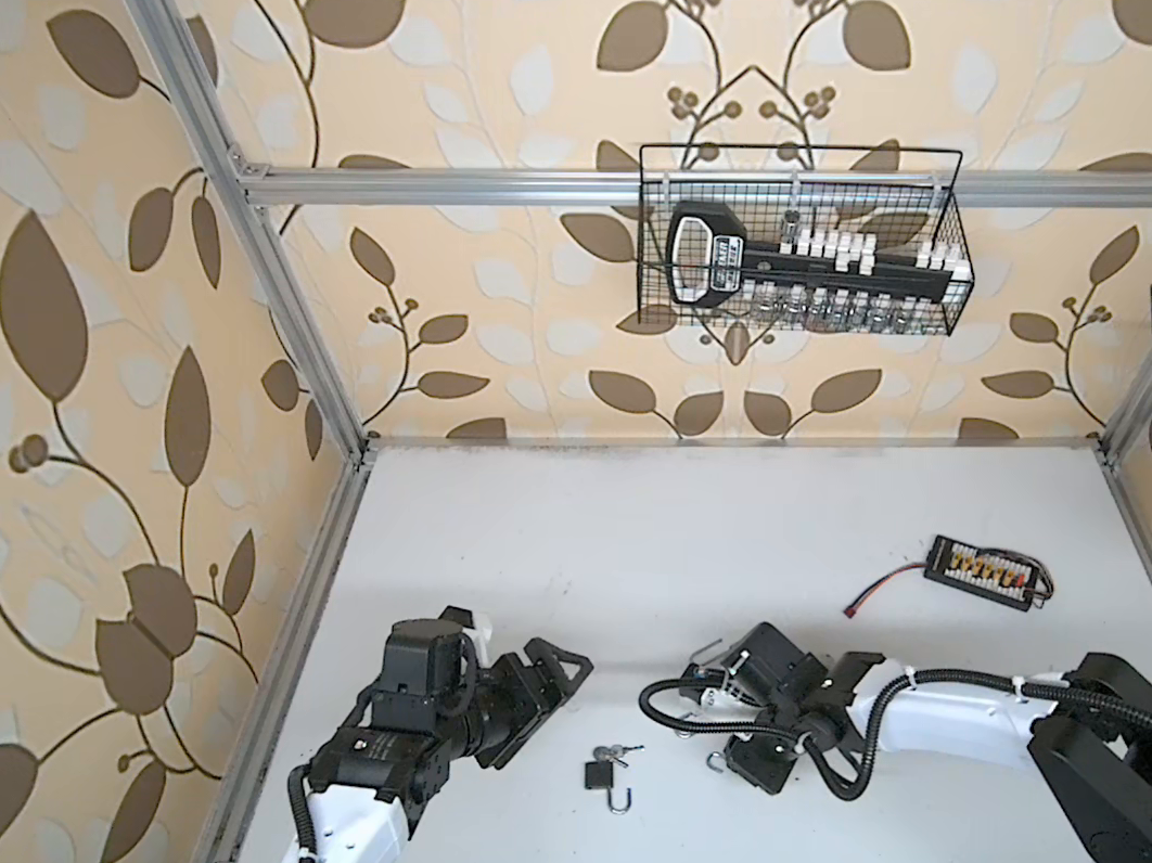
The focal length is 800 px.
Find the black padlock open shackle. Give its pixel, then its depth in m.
(598, 774), 0.899 m
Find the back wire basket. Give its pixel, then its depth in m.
(820, 240), 0.832 m
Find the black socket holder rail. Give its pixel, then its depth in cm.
(712, 249), 85.1 cm
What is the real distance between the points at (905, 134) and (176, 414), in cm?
85.8
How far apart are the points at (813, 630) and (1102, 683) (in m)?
0.556
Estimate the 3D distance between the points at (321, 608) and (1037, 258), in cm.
103.9
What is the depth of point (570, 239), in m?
1.008
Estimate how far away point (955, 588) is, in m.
1.058
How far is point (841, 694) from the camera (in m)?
0.667
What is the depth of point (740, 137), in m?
0.892
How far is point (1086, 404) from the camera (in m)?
1.213
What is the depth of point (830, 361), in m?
1.150
